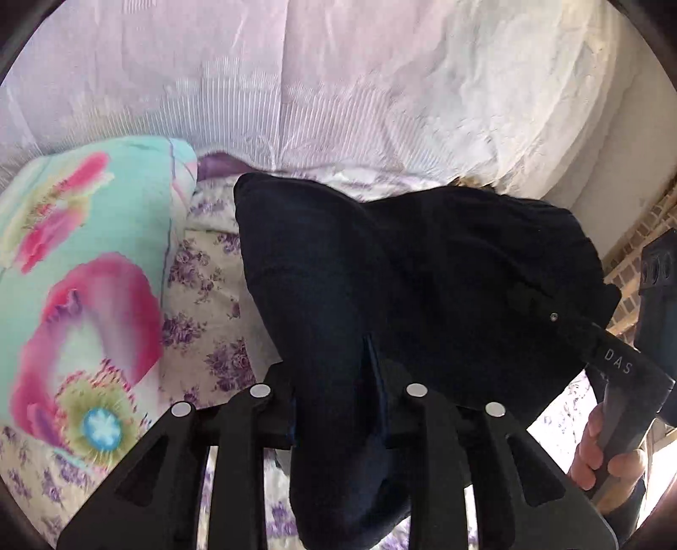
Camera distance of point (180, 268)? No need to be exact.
12 inches.
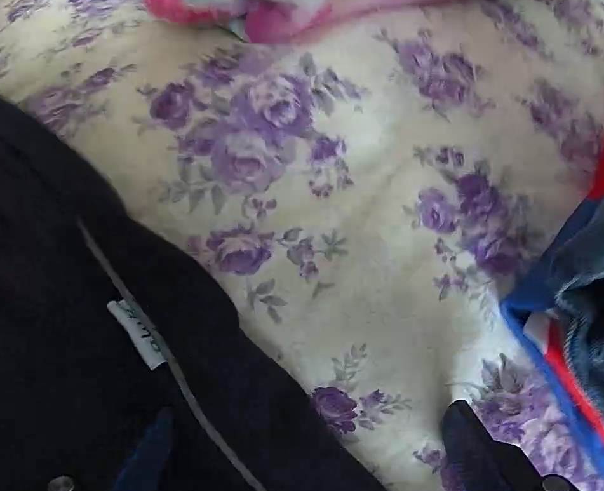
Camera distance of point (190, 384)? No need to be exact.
4 inches.
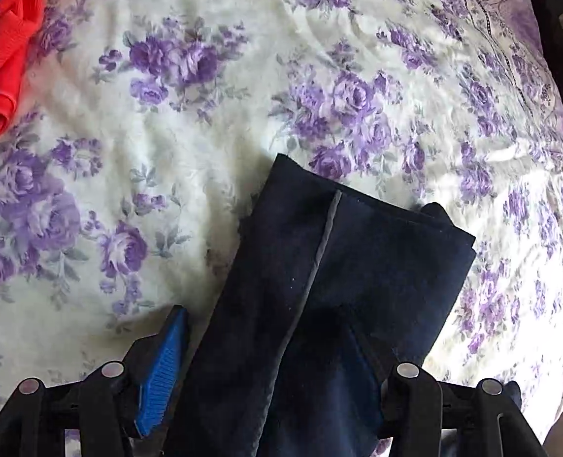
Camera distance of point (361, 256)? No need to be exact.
5 inches.
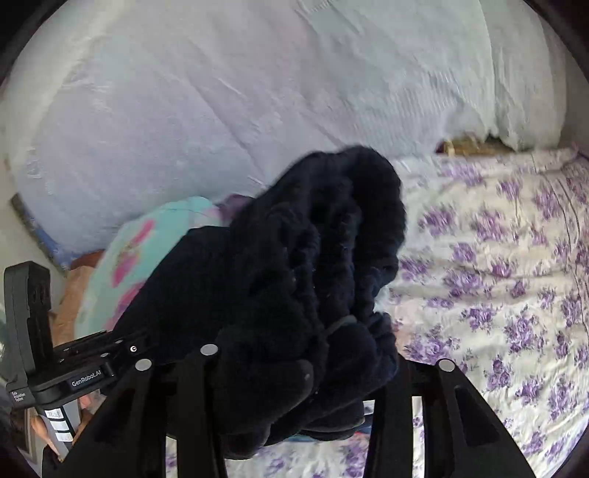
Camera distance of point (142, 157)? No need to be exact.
15 inches.
